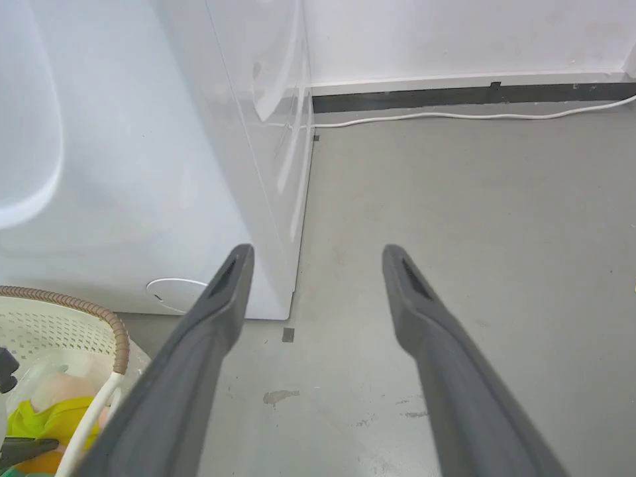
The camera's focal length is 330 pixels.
> How far does the washing machine at (x=118, y=165) lie from the point of view of this shot? Measure in cm.
22.3 centimeters.
> Which is the more faraway one, point (x=59, y=337) or point (x=407, y=329)?
Point (x=59, y=337).
> Which one is more distant from the lens: point (x=210, y=103) or point (x=448, y=411)?
Point (x=210, y=103).
> Along the viewing direction, how far away is point (x=401, y=439)? Measure in cm.
37.9 centimeters.
> So is point (x=178, y=251) further from the camera than 21 centimeters, would you say?
Yes.
> Estimate, in the real 3D scene, the distance from point (x=407, y=329) to the washing machine at (x=118, y=165). Measure in cm.
22.6 centimeters.
> Can you measure point (x=401, y=439) to point (x=59, y=337)? Measure in cm.
47.8 centimeters.
